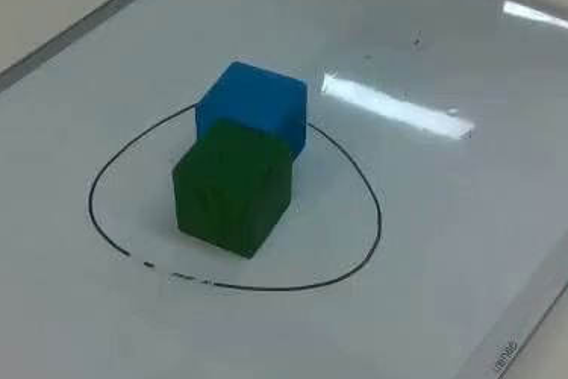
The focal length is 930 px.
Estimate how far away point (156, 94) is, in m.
0.626
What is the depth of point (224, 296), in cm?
50.2
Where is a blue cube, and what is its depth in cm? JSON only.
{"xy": [262, 100], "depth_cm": 53.1}
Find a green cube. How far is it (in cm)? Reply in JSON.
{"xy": [232, 181], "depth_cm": 48.8}
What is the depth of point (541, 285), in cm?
49.6
